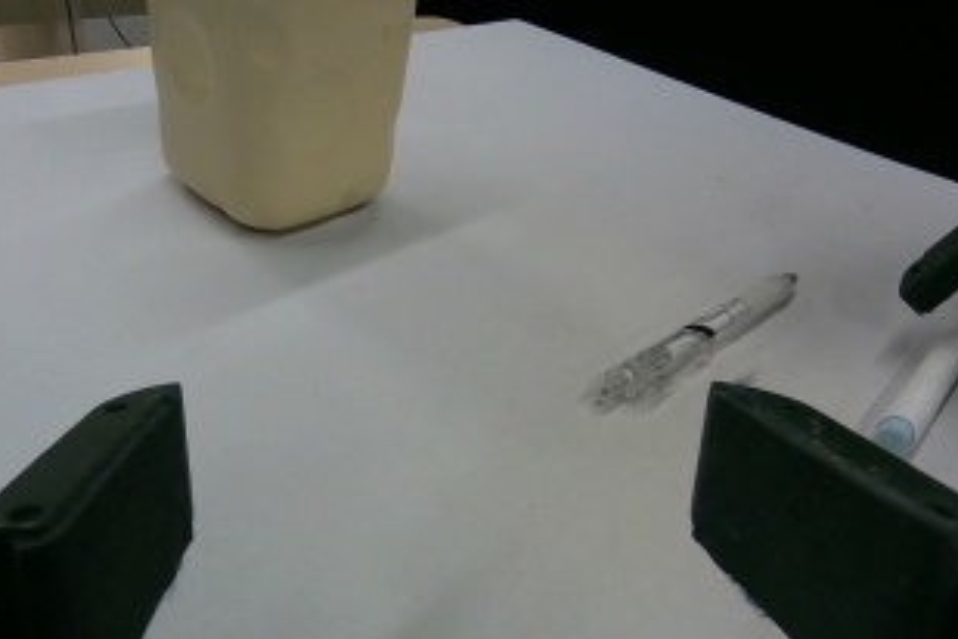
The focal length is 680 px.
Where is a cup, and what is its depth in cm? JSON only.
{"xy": [283, 103], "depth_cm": 23.8}
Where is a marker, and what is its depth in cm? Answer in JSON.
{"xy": [931, 379], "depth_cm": 26.1}
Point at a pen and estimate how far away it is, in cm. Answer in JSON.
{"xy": [699, 339], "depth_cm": 25.5}
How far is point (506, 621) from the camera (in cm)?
16.6
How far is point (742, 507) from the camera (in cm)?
8.8
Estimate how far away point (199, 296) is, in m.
0.249
